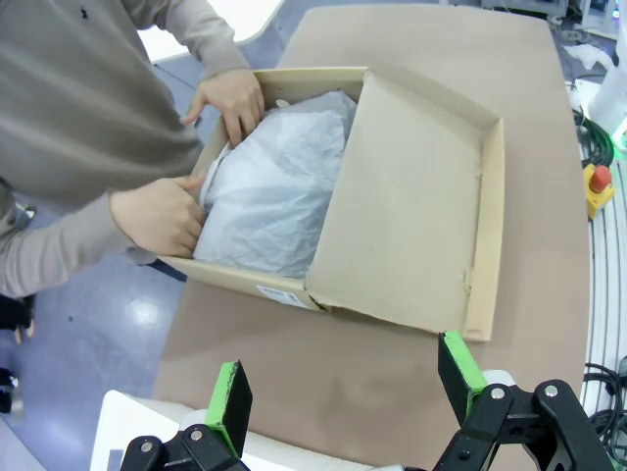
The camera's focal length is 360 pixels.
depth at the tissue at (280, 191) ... 0.45 m
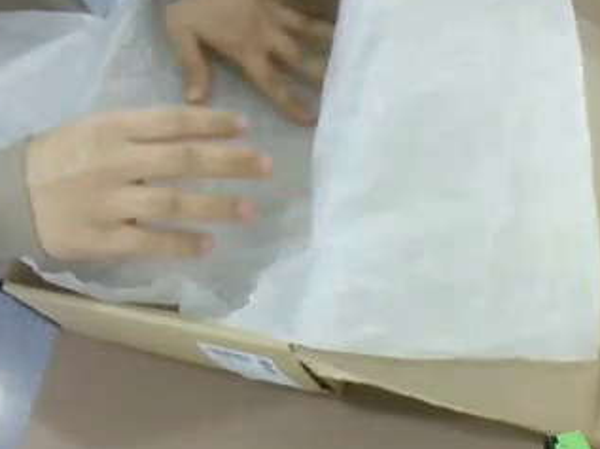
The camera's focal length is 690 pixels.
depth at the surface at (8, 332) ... 1.76 m
